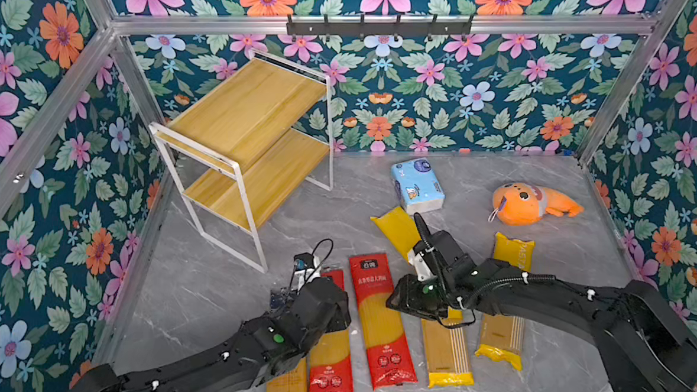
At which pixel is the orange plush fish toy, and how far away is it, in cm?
(517, 203), 101.8 cm
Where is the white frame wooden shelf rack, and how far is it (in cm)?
(261, 132), 81.5 cm
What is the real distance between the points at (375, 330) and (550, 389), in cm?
35.7
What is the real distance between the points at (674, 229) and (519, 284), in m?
0.57
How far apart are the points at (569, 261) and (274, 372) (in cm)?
74.7
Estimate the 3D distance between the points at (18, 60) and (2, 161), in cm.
17.9
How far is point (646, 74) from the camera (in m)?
1.01
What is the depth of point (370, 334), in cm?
88.5
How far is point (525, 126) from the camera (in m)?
1.20
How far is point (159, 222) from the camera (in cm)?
111.4
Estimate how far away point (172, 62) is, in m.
1.04
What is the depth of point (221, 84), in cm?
89.7
